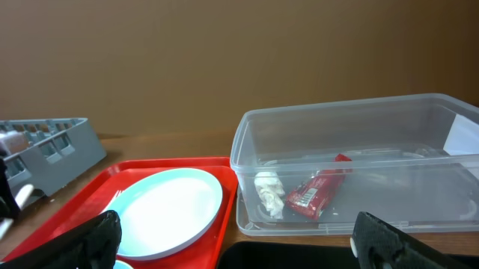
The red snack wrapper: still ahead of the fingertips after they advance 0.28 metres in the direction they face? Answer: no
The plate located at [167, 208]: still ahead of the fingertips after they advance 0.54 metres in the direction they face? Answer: no
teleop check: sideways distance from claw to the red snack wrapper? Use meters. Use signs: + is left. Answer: -0.083
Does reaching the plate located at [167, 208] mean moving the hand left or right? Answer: left
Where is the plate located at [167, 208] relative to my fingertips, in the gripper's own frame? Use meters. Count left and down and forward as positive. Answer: 0.112, 0.195, 0.227
